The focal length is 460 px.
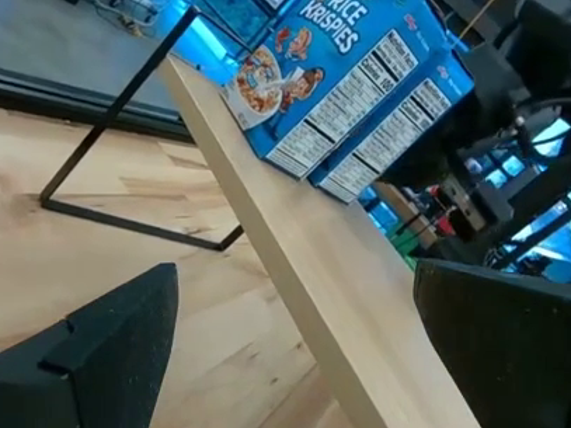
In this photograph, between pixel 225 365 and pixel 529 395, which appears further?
pixel 225 365

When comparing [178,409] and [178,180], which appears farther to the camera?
[178,180]

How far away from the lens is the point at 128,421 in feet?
0.25

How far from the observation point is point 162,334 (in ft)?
0.30

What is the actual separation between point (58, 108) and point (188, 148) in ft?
0.73

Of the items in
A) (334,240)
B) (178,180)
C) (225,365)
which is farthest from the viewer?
(178,180)

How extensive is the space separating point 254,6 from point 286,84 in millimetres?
3435

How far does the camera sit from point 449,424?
0.20m

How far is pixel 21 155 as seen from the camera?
1.113 ft

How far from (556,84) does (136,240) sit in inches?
14.22

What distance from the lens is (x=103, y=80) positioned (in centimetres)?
256.2

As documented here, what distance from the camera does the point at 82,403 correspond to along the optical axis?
0.06 metres

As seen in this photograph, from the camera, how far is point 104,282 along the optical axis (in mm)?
315

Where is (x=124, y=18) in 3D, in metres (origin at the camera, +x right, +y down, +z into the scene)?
(-1.209, -1.460, 3.279)

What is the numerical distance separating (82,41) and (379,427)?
10.438ft

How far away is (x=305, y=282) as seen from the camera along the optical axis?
0.19 m

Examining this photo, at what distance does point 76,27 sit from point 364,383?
3.31 m

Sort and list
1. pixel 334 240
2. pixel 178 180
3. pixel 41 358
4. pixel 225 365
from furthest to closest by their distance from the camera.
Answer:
pixel 178 180 → pixel 225 365 → pixel 334 240 → pixel 41 358

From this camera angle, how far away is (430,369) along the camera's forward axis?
0.23 m

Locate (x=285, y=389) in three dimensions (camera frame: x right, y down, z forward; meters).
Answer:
(-0.001, 0.149, 0.391)

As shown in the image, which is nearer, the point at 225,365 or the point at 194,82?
the point at 194,82

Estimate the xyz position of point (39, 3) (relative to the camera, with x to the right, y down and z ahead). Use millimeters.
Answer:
(-1556, -1335, 2727)

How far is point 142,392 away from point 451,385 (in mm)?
200
